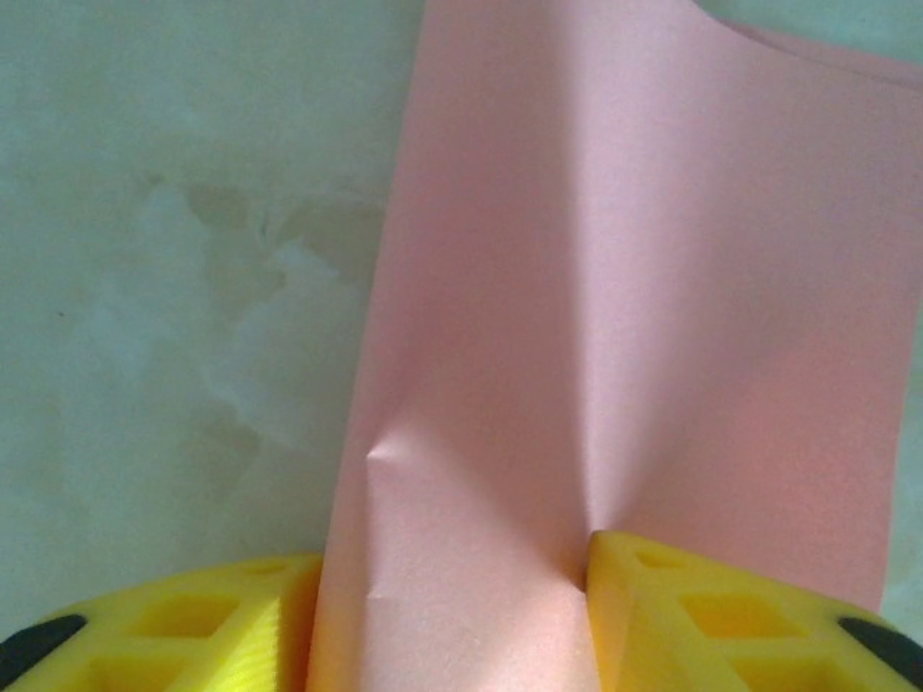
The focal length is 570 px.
Aligning the claw with the pink sheet at pixel (x=620, y=289) in the end effector's frame takes 2.6 centimetres to the right and 4.1 centimetres up.
